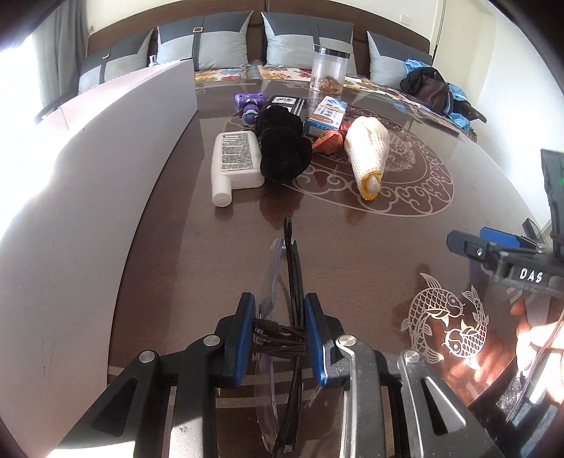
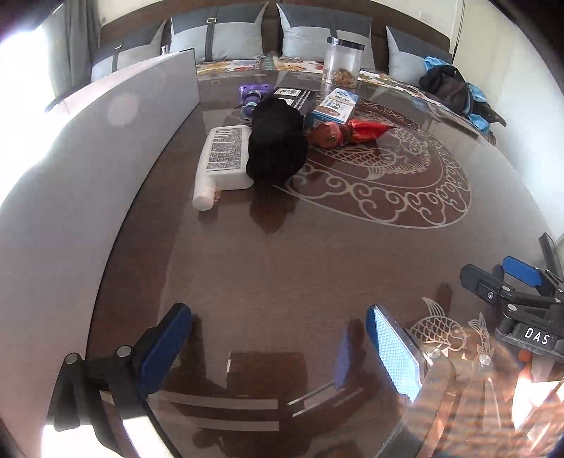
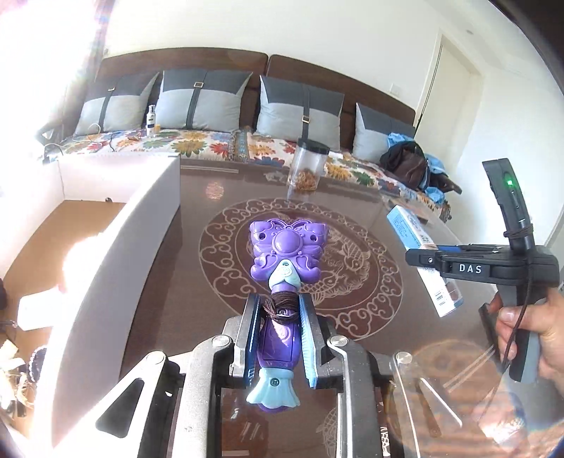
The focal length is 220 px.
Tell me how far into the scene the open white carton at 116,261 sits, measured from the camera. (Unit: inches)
6.3 inches.

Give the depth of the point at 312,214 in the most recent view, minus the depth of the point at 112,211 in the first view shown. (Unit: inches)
13.3 inches.

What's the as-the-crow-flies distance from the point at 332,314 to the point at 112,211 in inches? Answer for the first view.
6.4 inches.

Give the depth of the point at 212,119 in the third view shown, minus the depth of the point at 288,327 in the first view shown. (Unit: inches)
37.1 inches.

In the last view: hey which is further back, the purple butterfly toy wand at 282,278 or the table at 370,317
The table.

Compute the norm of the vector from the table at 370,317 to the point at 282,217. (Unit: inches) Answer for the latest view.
9.7 inches.

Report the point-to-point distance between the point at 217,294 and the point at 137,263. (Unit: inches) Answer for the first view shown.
2.7 inches.

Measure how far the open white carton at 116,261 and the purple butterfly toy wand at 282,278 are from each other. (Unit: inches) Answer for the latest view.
6.1 inches.

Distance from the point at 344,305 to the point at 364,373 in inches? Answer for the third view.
9.5 inches.

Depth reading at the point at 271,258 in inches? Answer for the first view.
5.9 inches.

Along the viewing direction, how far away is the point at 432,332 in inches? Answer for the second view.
4.4 inches.

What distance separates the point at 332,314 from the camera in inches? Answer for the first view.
5.1 inches.

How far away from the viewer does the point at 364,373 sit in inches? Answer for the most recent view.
2.4 inches.

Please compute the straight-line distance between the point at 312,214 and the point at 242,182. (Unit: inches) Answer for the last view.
7.4 inches.

